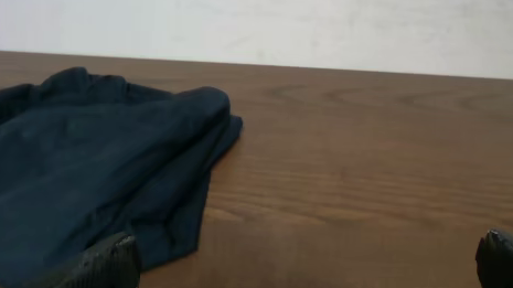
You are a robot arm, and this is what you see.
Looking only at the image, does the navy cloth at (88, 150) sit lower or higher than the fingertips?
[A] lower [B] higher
B
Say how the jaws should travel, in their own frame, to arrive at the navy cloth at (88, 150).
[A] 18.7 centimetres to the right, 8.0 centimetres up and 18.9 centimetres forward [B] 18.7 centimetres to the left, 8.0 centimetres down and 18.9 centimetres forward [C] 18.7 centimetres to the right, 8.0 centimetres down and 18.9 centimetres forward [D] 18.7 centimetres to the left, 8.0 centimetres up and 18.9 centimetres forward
B
